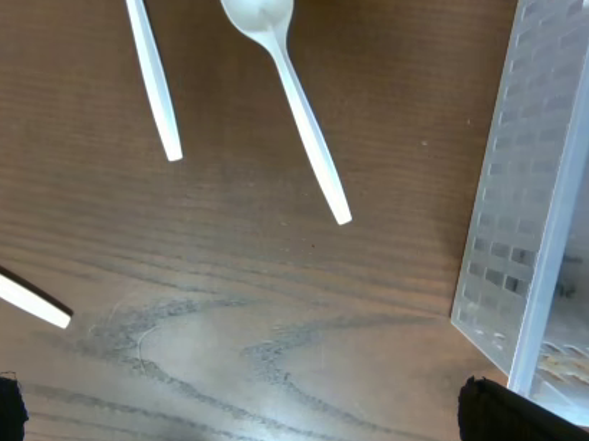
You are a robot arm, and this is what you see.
Operator: Which thirds line would the white container located at (572, 305) have to cross the centre of the frame to reach: right or left?
A. right
B. left
Robot: B
Operator: Which way, right or left, should the robot turn its wrist to bring the white container located at (572, 305) to the middle of the picture?
A. right
B. left
Robot: A
